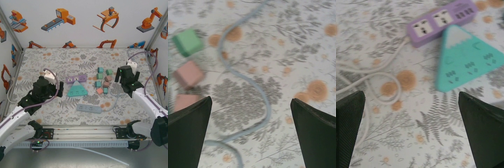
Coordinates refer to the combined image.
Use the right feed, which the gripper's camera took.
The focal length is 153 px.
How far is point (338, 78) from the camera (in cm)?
33.8
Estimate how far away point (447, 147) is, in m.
0.299
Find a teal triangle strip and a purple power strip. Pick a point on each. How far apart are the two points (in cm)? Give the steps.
Teal triangle strip: at (463, 60), depth ≈ 29.9 cm
Purple power strip: at (441, 20), depth ≈ 32.6 cm
Difference in the image plane ≈ 9.8 cm
Depth difference = 32.6 − 29.9 = 2.7 cm
Distance = √(difference in the image plane² + depth difference²) = √(9.8² + 2.7²) = 10.2 cm
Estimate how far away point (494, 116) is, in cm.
8.3
